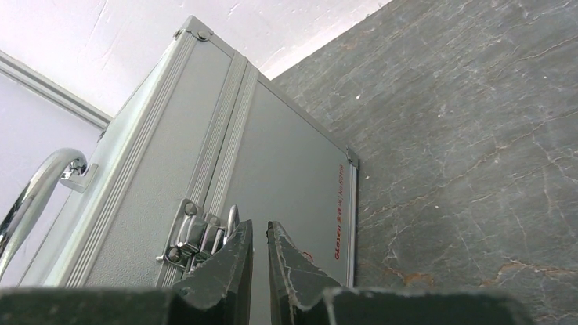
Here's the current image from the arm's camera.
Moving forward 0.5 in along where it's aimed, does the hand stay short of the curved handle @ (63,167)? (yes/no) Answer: Yes
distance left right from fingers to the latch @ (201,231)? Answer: 1.0 in left, approximately.
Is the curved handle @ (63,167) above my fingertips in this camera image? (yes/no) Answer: Yes.
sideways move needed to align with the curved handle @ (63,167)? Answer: Something like 3.7 in left.
